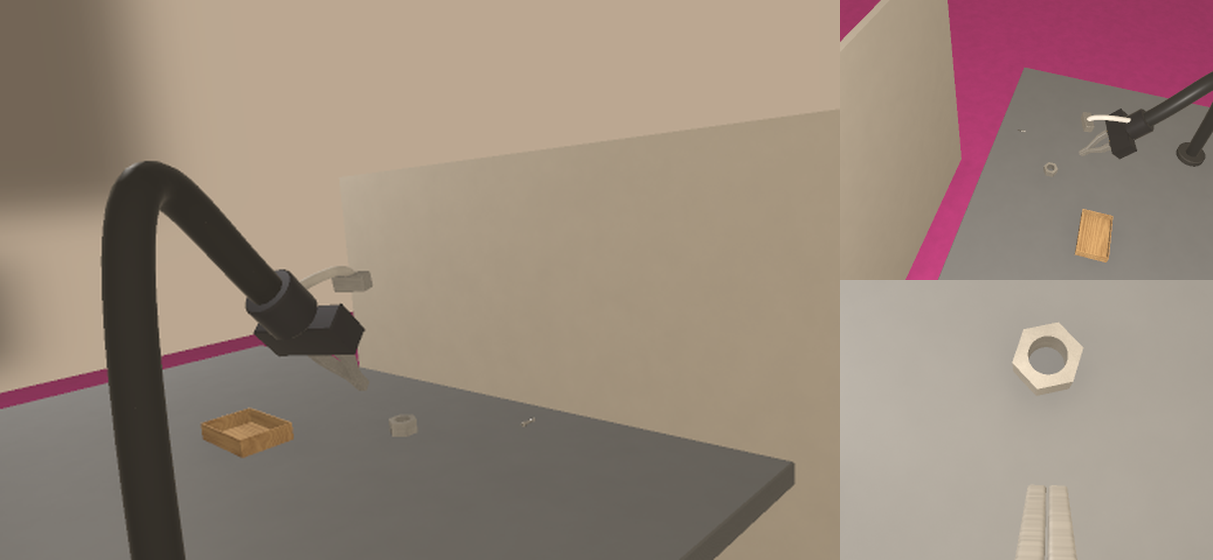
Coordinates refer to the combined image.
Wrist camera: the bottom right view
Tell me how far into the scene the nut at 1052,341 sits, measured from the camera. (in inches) 8.7in
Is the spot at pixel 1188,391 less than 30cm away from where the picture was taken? Yes
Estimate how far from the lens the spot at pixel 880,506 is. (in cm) 22.1cm
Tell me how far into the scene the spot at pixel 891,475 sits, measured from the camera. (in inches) 8.8in
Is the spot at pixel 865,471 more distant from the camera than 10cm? Yes
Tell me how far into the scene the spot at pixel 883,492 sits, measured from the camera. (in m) 0.222m
